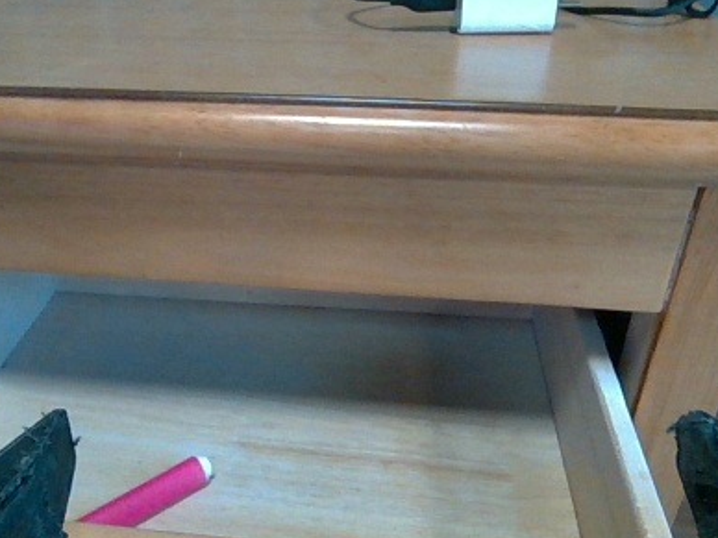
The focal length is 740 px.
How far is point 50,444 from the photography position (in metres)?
0.089

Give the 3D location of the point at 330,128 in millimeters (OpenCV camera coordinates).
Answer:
(-11, -53, 276)

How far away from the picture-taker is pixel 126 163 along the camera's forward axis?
0.297 metres

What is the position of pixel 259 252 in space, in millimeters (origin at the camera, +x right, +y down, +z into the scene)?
(-44, -7, 320)

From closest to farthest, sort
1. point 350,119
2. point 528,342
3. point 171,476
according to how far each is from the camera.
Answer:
1. point 350,119
2. point 171,476
3. point 528,342

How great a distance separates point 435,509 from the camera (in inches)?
14.88

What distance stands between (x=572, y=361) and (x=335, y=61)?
20.0 centimetres

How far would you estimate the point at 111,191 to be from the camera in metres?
0.308

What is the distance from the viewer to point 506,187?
29.4 centimetres

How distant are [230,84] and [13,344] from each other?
27.1 cm

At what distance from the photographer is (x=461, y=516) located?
14.72 inches

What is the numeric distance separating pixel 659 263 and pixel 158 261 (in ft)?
0.706

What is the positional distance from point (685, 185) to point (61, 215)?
25.6cm

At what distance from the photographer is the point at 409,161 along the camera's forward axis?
0.281 meters

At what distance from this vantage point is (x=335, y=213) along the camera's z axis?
30.6 cm

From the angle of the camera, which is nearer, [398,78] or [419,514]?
[398,78]

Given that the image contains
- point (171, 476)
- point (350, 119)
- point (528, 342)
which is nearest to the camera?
point (350, 119)

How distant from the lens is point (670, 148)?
0.895ft

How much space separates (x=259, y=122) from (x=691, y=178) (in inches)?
6.35

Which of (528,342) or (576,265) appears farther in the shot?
(528,342)

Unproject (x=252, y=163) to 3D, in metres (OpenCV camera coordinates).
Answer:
(-0.042, -0.042, 0.290)

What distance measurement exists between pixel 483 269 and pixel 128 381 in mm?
248

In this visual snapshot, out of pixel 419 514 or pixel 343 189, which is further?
pixel 419 514
